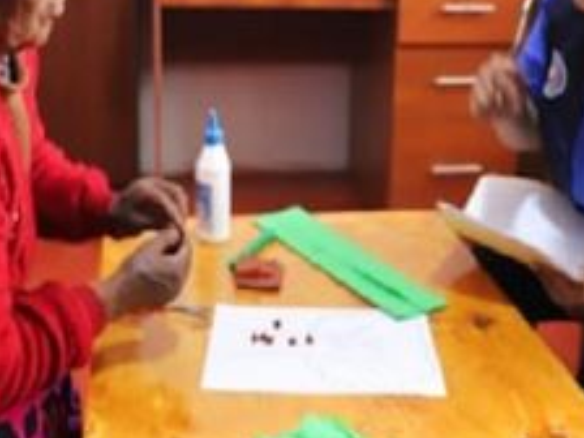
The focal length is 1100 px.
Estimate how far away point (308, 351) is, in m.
1.222
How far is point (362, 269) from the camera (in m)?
1.447
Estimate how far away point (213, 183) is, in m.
1.505
